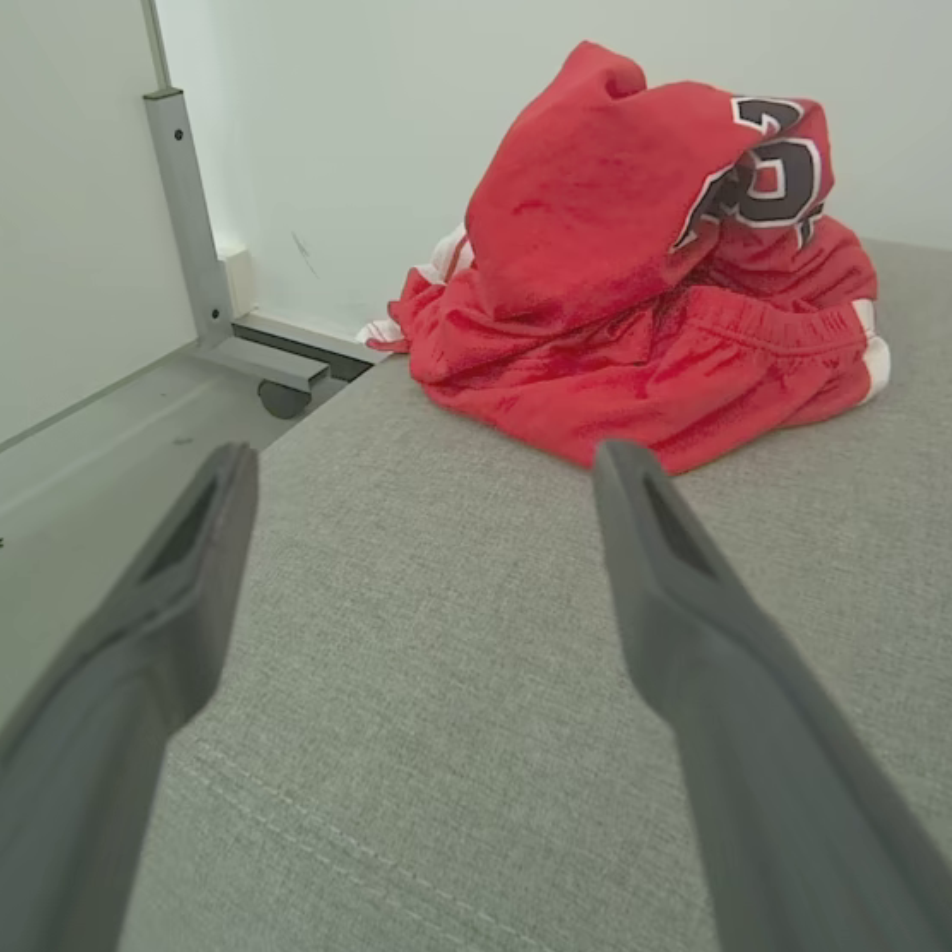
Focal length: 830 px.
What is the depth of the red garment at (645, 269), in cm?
33.7
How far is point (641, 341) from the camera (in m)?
0.33
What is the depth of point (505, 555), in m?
0.30
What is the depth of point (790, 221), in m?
0.34
